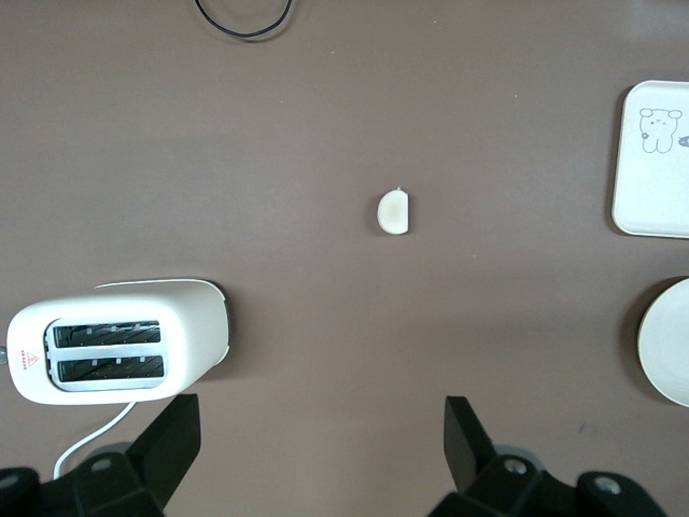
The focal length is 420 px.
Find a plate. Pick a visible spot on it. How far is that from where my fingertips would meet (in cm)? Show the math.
Where the fingertips would meet: pixel (321, 420), depth ≈ 16.4 cm
Plate: pixel (651, 182), depth ≈ 61.1 cm
Ahead = object depth - fingertip depth = 61.1 - 16.4 = 44.7 cm
Right of the fingertips ≈ 45.9 cm
Down from the fingertips ≈ -18.1 cm
Straight-line distance = √(ahead² + right² + down²) = √(44.7² + 45.9² + (-18.1)²) = 66.6 cm
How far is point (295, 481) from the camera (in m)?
0.66
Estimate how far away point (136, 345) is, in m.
0.51
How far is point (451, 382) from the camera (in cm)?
64.0
